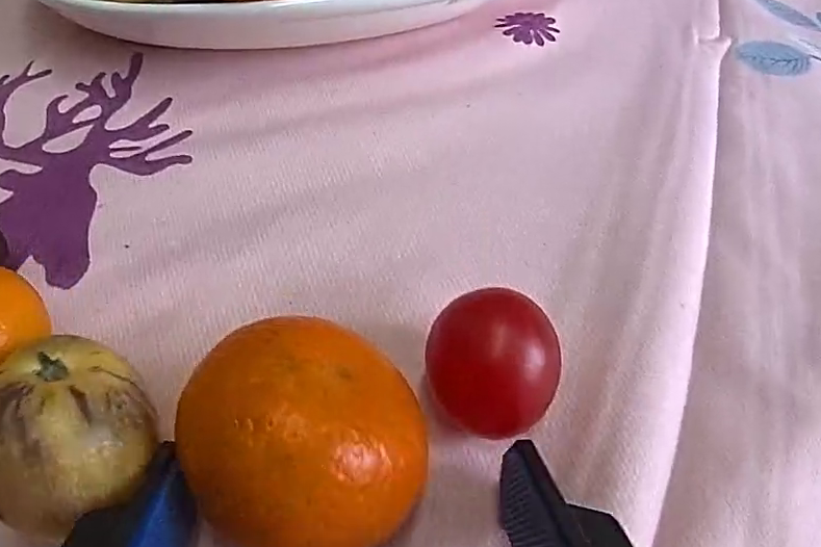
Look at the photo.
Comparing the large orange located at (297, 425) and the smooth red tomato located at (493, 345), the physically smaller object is the smooth red tomato.
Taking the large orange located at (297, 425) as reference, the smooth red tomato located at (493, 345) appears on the right side in the photo.
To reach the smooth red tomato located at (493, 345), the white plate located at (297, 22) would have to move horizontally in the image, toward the right.
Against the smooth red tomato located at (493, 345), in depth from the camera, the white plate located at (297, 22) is farther.
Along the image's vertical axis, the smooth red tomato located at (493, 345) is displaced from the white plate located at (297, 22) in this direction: down.
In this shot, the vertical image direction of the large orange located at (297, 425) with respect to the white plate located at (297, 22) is down.
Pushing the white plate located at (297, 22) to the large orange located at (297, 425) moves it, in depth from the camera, closer
